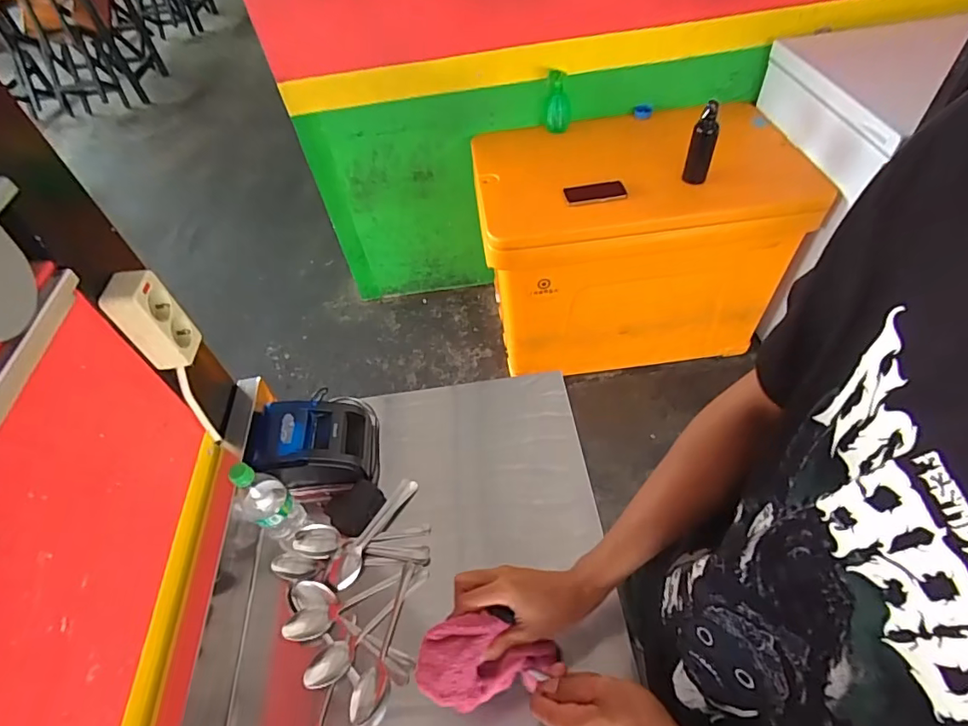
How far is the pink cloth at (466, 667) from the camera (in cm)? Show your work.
Edge pixels: (417, 687), (555, 642)
True size parallel to the image plane ~ 13.5 cm
Size in pixels = sqrt((555 - 417)**2 + (687 - 642)**2) = 145 px
Focal length ~ 510 px
Depth = focal length * true size / size in pixels = 510 * 13.5 / 145 = 47.5 cm
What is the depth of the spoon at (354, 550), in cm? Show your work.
Edge pixels: (407, 479), (334, 586)
True size parallel to the image plane ~ 18.2 cm
Size in pixels = sqrt((407 - 334)**2 + (586 - 479)**2) = 130 px
Depth = focal length * true size / size in pixels = 510 * 18.2 / 130 = 71.4 cm
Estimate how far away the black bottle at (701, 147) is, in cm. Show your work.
Edge pixels: (714, 100), (691, 184)
True size parallel to the image plane ~ 23.9 cm
Size in pixels = sqrt((714 - 691)**2 + (184 - 100)**2) = 87 px
Depth = focal length * true size / size in pixels = 510 * 23.9 / 87 = 140.1 cm
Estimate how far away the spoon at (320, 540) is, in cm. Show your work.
Edge pixels: (292, 537), (425, 537)
True size parallel to the image plane ~ 18.3 cm
Size in pixels = 425 - 292 = 133 px
Depth = focal length * true size / size in pixels = 510 * 18.3 / 133 = 70.2 cm
